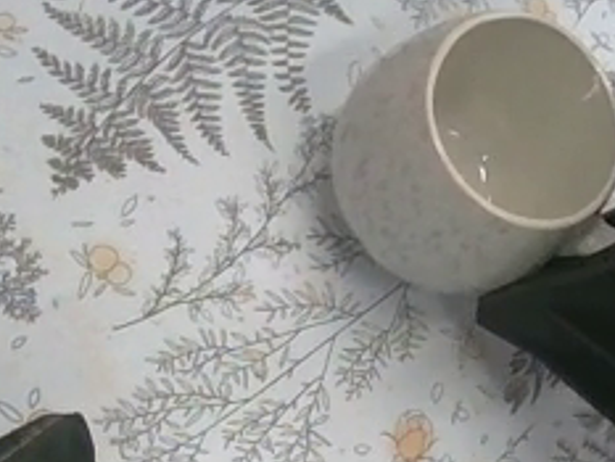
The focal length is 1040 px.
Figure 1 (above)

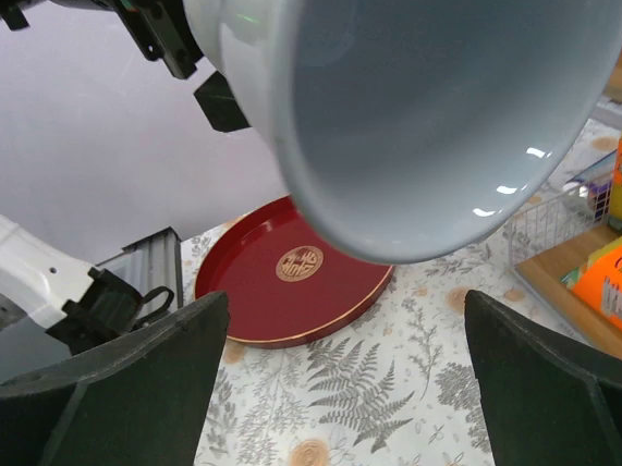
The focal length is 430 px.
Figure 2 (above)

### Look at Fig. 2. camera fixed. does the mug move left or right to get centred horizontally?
left

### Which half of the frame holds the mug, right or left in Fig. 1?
right

